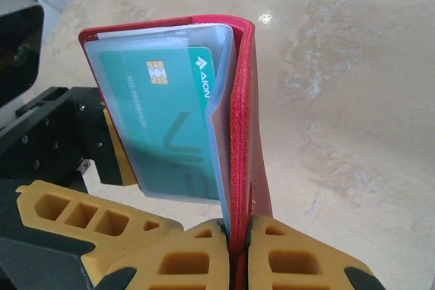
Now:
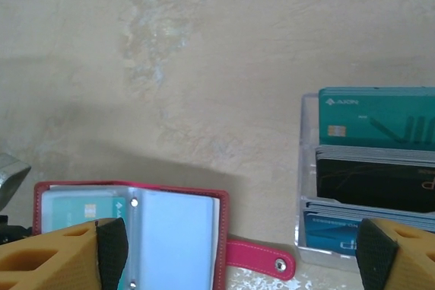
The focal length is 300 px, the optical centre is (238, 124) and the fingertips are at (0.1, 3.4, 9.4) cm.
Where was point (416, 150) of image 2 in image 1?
out of view
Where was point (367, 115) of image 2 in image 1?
out of view
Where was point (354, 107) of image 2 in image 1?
out of view
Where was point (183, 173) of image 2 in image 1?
[316, 188]
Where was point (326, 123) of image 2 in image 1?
out of view
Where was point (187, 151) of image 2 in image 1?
[326, 169]
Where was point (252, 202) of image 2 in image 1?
[381, 242]
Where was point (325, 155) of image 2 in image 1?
out of view
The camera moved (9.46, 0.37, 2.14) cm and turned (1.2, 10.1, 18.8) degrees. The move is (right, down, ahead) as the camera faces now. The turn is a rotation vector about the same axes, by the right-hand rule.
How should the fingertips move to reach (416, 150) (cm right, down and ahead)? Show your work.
Same point in image 1: out of view, so can't triangulate
Depth by eye ≈ 16.8 cm
Right of the camera = (x - centre x) * depth / focal length = (416 - 238) * 16.8 / 300 = 10.0 cm
Down from the camera = (y - centre y) * depth / focal length = (150 - 124) * 16.8 / 300 = 1.5 cm
Offset = (right, down, depth) - fingertips = (10.0, 1.5, 16.8) - (0.1, 3.4, 9.4) = (9.9, -1.9, 7.4) cm
Between the fingers? no
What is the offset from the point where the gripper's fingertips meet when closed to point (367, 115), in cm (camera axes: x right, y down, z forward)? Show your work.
Same point in image 1: out of view, so can't triangulate
Depth by eye ≈ 18.2 cm
Right of the camera = (x - centre x) * depth / focal length = (367 - 238) * 18.2 / 300 = 7.8 cm
Down from the camera = (y - centre y) * depth / focal length = (115 - 124) * 18.2 / 300 = -0.5 cm
Offset = (right, down, depth) - fingertips = (7.8, -0.5, 18.2) - (0.1, 3.4, 9.4) = (7.7, -3.9, 8.8) cm
Between the fingers? no
